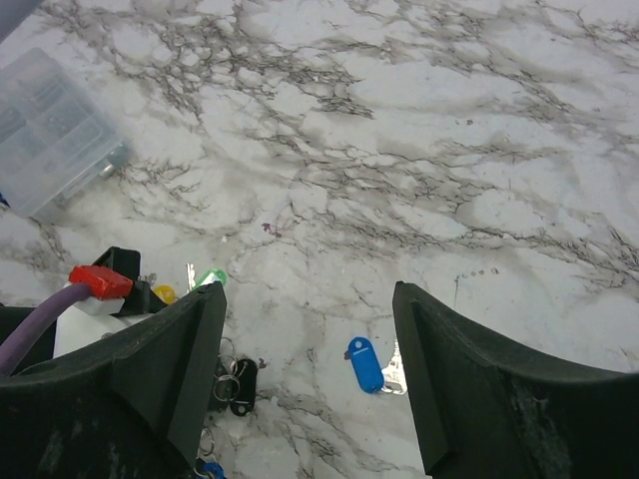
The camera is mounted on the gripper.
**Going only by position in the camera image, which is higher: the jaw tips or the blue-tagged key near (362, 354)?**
the jaw tips

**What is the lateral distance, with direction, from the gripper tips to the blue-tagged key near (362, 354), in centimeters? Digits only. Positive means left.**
-4.2

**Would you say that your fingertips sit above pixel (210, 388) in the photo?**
yes

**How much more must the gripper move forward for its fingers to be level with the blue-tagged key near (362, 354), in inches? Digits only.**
2.6

